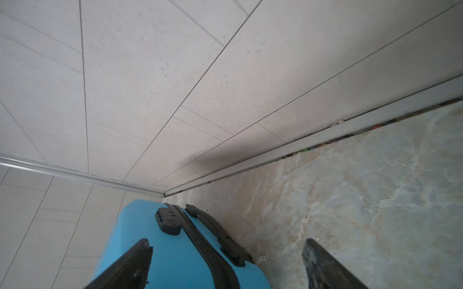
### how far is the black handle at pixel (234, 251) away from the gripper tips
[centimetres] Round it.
17 centimetres, roughly.

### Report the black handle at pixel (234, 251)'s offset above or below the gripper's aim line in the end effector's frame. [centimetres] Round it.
It's 14 centimetres down in the gripper's frame.

